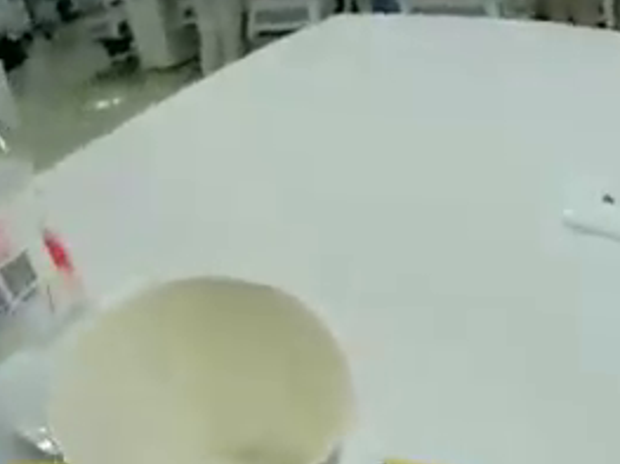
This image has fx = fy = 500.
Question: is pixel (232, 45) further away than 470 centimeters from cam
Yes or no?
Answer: no

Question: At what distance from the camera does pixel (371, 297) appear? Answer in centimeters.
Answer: 24.4 centimeters

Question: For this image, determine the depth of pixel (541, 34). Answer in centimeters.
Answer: 64.7 centimeters

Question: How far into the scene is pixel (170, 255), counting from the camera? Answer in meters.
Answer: 0.295 meters

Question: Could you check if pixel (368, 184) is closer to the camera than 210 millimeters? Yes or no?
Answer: no

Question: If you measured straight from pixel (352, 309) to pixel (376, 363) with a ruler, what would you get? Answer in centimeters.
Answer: 3.6 centimeters

